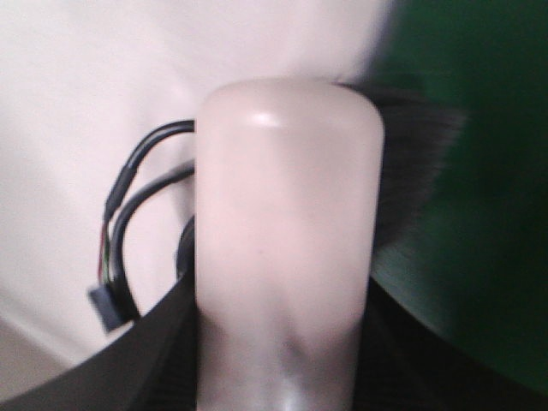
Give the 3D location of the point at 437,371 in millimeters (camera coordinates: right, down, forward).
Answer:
(28, 30, 72)

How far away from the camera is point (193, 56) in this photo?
162 mm

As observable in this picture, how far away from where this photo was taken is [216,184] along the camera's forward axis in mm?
96

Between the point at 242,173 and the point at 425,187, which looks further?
the point at 425,187

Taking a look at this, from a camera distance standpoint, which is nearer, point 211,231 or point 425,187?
point 211,231

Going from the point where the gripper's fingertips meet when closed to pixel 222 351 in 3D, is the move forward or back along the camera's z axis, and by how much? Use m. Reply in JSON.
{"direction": "back", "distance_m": 0.022}

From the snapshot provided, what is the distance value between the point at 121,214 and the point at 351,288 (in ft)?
0.34

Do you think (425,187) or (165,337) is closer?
(165,337)

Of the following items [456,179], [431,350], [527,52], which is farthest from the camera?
[456,179]

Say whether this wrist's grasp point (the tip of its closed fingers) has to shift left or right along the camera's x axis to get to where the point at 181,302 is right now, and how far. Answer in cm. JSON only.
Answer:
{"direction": "left", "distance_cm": 2.1}

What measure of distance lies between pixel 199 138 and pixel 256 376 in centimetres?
5.6

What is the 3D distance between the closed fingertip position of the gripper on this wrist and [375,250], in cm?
5.0

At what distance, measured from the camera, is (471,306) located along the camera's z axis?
14.7 cm

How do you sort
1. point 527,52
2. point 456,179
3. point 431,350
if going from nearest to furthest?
point 431,350, point 527,52, point 456,179

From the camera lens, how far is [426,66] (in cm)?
12.4

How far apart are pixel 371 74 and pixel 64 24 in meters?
0.13

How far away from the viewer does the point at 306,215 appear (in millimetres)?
92

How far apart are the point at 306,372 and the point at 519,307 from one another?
8.6 cm

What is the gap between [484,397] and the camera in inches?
2.50

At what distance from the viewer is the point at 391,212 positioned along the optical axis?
0.14 meters

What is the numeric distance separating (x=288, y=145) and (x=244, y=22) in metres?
0.08

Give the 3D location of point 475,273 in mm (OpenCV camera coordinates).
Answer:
(66, 27, 141)

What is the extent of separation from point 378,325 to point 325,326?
12 millimetres

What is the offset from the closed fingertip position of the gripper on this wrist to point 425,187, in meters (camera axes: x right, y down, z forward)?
(0.050, -0.032, 0.021)

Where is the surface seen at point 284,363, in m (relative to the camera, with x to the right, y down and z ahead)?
(0.002, 0.038, 0.095)

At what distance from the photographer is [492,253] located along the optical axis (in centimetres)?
13.6

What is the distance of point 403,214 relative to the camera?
0.15m
